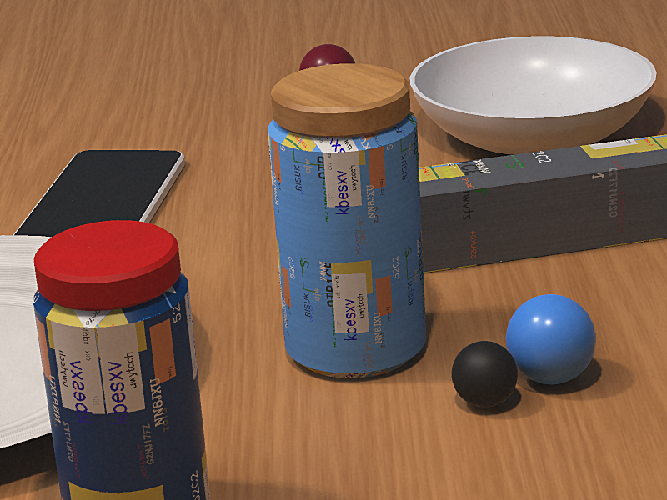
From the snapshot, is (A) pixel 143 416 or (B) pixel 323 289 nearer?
(A) pixel 143 416

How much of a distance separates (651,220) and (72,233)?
0.382 m

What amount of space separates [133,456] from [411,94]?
0.564m

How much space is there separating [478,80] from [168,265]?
0.528 m

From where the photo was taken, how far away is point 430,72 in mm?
1189

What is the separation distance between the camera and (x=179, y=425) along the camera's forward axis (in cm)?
74.7

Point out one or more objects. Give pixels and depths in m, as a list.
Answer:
- jar (348, 219): 0.848 m

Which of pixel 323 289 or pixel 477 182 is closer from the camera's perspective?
pixel 323 289

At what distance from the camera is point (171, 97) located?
1.278 m

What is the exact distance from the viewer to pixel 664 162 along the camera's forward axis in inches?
39.16

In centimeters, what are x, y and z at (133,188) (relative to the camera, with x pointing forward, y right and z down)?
(110.6, -12.1, -3.7)

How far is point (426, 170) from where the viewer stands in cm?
100.4

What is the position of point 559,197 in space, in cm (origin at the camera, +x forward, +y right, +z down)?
(99.0, 12.3, -2.8)

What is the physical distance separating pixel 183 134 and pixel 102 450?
0.496m

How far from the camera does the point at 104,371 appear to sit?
72.3 centimetres

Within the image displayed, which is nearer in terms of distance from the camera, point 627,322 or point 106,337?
point 106,337

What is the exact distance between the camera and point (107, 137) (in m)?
1.212

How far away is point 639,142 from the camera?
3.357 ft
